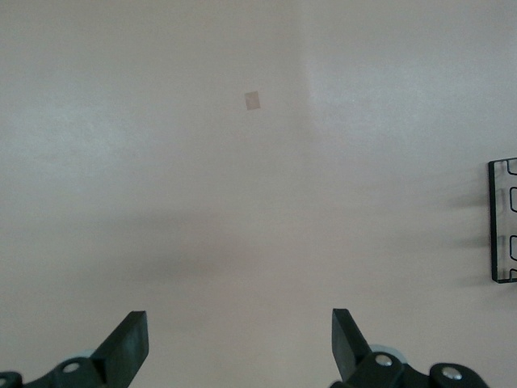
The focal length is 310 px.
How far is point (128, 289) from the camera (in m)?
0.605
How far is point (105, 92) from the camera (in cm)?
55.5
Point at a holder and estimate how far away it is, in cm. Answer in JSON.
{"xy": [502, 221], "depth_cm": 56.3}
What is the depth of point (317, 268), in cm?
58.7
